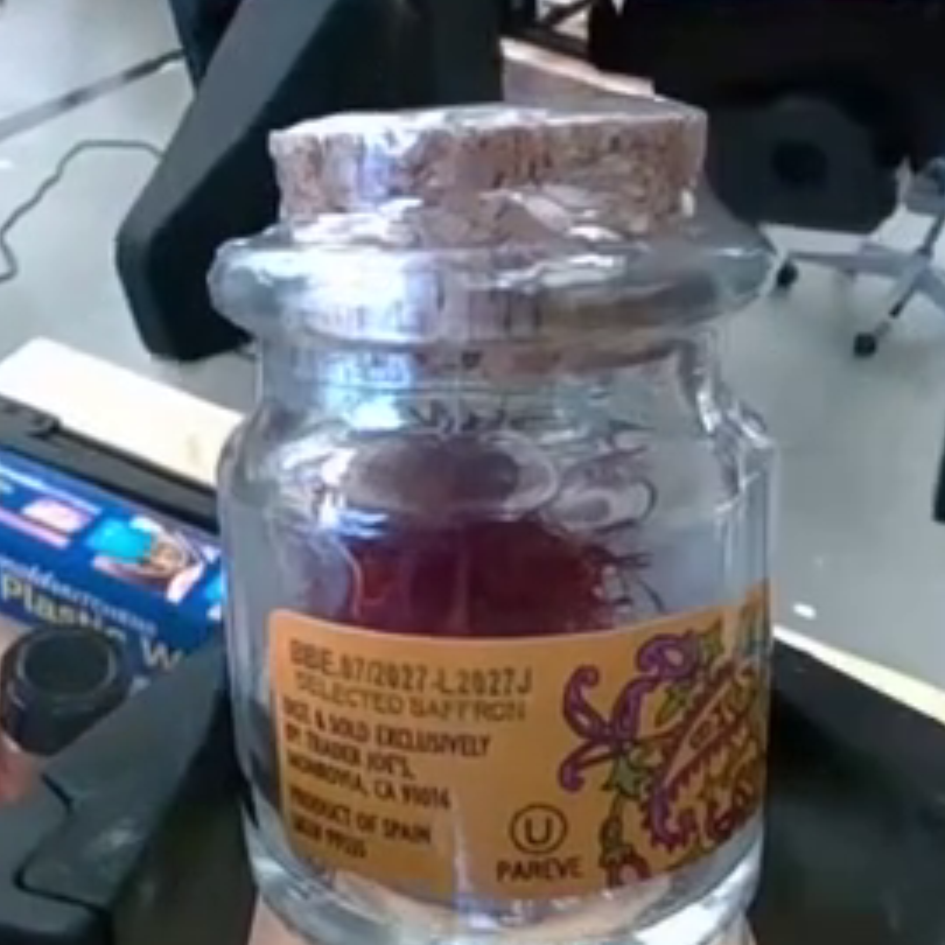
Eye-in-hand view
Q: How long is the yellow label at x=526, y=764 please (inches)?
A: 1.3
